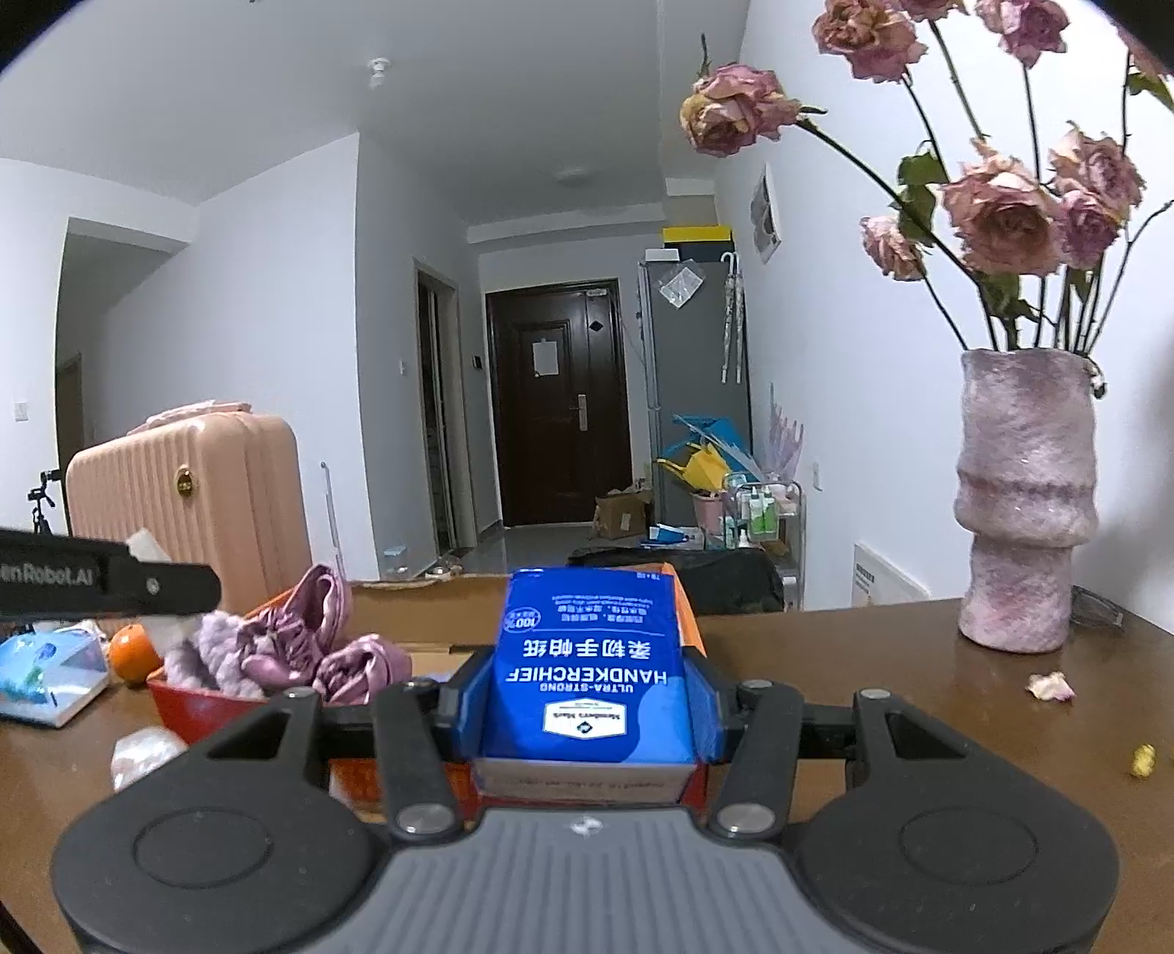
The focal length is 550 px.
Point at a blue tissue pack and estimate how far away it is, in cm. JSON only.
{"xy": [588, 677], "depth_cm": 12.5}
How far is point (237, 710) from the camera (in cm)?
23.2
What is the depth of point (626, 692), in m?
0.12
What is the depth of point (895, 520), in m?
1.06
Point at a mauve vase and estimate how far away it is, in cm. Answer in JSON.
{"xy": [1029, 455], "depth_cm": 29.6}
